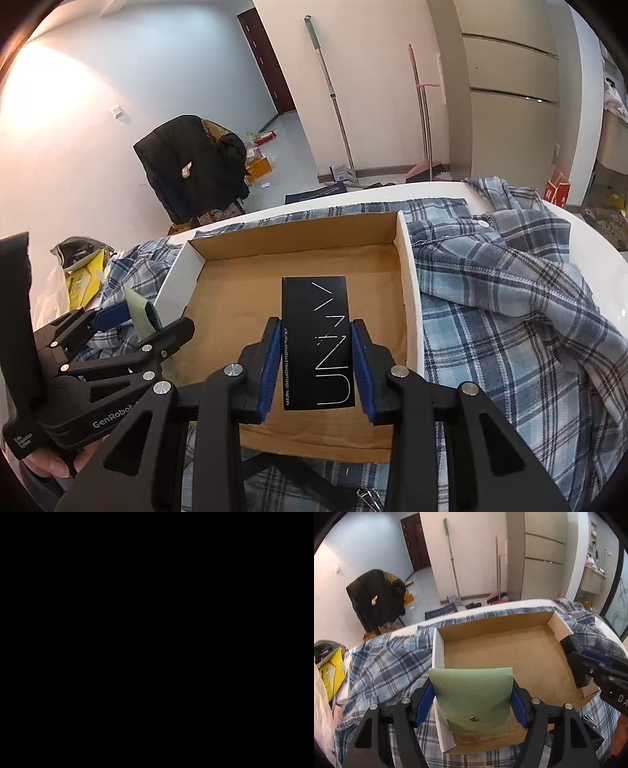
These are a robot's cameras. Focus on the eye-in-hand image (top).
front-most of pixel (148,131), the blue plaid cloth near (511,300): the blue plaid cloth near (511,300)
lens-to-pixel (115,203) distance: 128 cm
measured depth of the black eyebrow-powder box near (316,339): 11 cm
